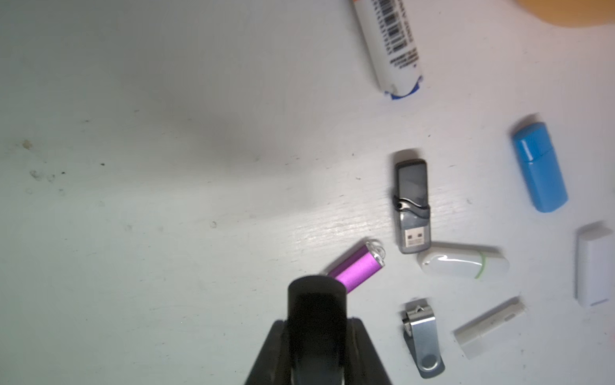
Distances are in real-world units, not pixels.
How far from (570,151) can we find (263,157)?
0.578ft

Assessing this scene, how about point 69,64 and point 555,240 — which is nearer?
point 69,64

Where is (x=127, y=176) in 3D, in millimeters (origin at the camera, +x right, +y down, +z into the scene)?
(-96, -8, 148)

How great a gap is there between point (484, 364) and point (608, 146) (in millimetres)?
165

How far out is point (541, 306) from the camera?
184mm

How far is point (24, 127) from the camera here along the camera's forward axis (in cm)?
13.8

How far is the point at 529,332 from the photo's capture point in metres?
0.19

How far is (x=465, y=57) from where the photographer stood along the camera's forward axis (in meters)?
0.13

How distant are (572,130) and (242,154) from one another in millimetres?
185

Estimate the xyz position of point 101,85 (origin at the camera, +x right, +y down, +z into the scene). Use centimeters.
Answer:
(-9.9, -4.9, 13.2)

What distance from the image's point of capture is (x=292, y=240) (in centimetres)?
16.2

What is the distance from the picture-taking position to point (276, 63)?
0.13 metres

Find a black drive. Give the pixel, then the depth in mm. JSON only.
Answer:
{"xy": [318, 301], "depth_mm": 81}

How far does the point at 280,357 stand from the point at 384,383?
2.9 centimetres

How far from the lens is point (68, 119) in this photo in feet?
0.45

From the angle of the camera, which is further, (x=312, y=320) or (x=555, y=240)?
(x=555, y=240)

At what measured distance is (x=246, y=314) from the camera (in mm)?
181

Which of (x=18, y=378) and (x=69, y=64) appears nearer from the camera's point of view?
(x=69, y=64)
